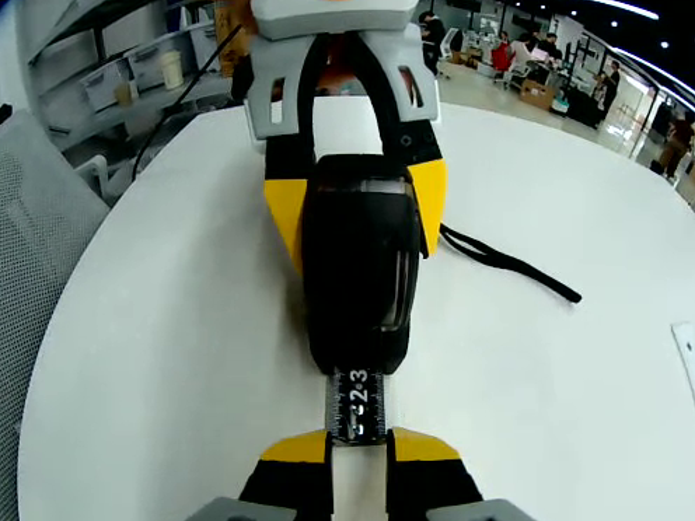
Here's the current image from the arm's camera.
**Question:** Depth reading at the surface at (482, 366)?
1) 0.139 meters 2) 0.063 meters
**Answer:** 1)

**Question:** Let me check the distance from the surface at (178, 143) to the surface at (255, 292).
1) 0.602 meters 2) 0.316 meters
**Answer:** 2)

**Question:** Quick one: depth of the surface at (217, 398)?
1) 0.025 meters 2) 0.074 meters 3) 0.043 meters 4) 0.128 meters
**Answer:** 4)

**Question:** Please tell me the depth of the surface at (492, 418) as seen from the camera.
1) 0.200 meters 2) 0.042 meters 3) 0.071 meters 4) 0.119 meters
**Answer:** 4)

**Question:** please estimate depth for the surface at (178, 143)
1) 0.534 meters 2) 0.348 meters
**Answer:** 2)

